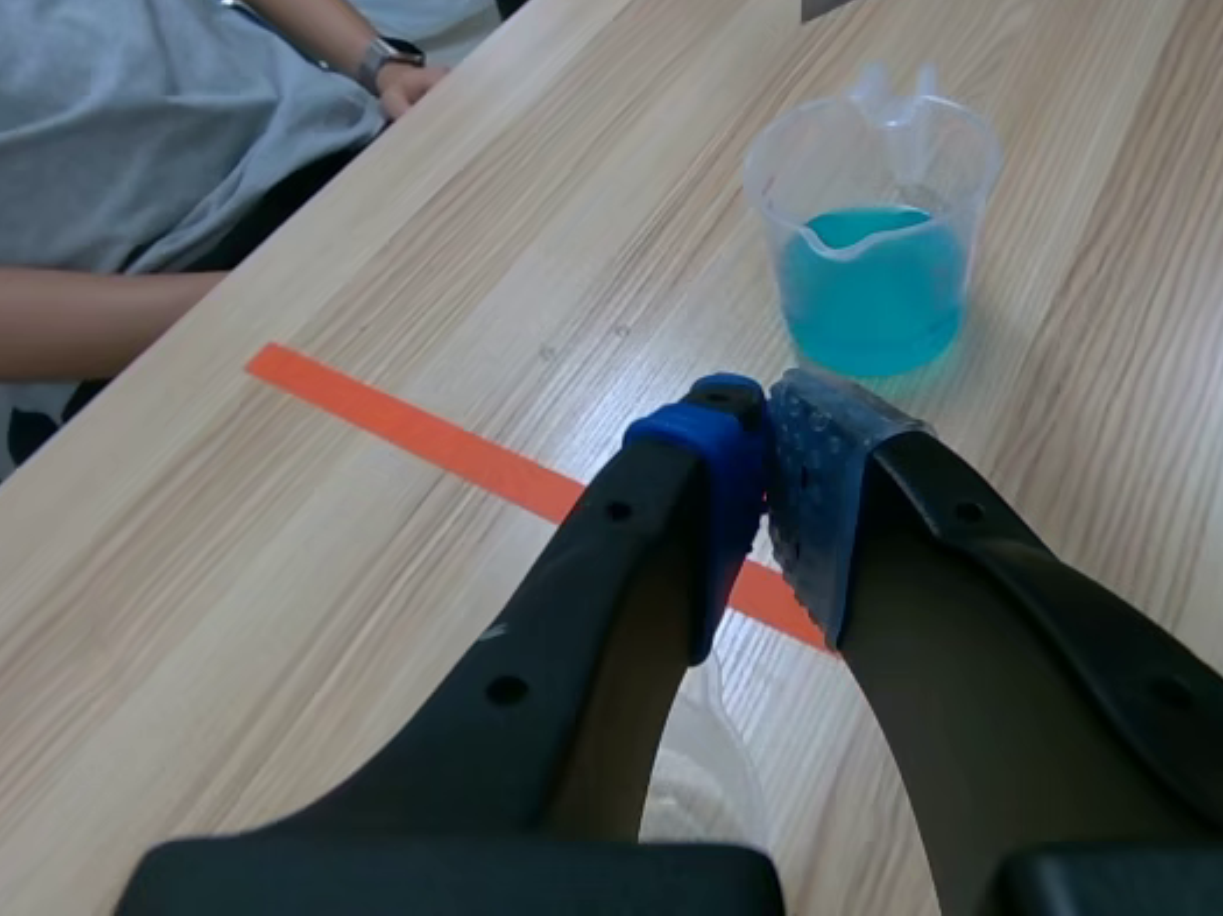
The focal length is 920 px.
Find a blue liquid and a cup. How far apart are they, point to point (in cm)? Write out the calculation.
Blue liquid: pixel (877, 311), depth: about 34.0 cm
Cup: pixel (870, 180), depth: about 39.3 cm
Gap across the image: about 6.0 cm
Depth gap = 39.3 - 34.0 = 5.3 cm
Total distance = sqrt(gap across the image^2 + depth gap^2) = sqrt(6.0^2 + 5.3^2) = 8.0 cm
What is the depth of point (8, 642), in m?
0.37
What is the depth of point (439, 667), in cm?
33.3
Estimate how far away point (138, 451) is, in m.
0.42
